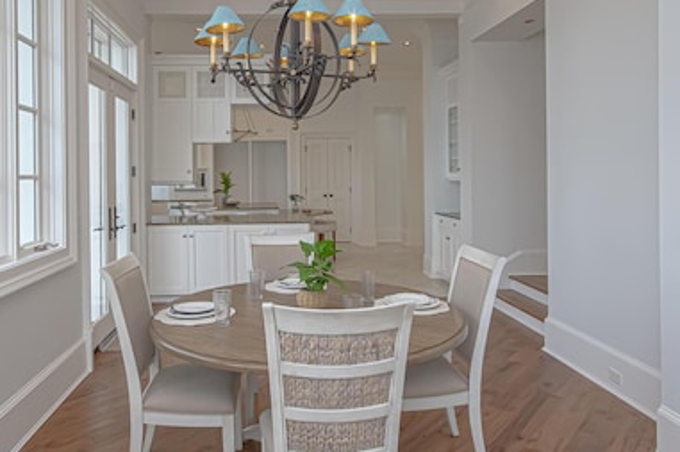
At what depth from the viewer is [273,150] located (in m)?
9.40

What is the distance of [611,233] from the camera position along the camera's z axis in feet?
11.1

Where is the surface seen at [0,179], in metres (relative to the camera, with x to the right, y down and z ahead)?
(-1.67, -0.23, 2.35)

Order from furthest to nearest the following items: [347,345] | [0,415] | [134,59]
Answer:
[134,59]
[0,415]
[347,345]

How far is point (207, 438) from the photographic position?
2628 millimetres

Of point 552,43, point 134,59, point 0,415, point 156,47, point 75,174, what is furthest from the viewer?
point 156,47

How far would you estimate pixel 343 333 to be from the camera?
5.01ft

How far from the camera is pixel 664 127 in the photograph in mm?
2499

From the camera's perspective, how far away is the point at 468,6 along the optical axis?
523 centimetres

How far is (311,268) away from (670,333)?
1660 millimetres

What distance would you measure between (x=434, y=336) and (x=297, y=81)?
4.22ft

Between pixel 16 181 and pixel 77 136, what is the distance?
2.34ft

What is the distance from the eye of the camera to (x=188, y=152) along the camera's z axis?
5.62m

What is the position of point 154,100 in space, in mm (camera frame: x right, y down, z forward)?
(-2092, -1404, 5460)

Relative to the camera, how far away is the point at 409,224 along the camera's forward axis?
9.87 metres

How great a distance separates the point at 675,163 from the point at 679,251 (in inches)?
15.2

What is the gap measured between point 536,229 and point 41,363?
4562 mm

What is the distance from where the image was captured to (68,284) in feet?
10.1

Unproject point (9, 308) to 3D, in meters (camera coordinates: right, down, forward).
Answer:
(-1.58, 0.39, 2.34)

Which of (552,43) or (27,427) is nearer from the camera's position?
(27,427)

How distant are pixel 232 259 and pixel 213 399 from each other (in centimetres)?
307

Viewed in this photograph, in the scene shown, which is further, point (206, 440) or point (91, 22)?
point (91, 22)

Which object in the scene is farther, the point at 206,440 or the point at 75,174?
the point at 75,174
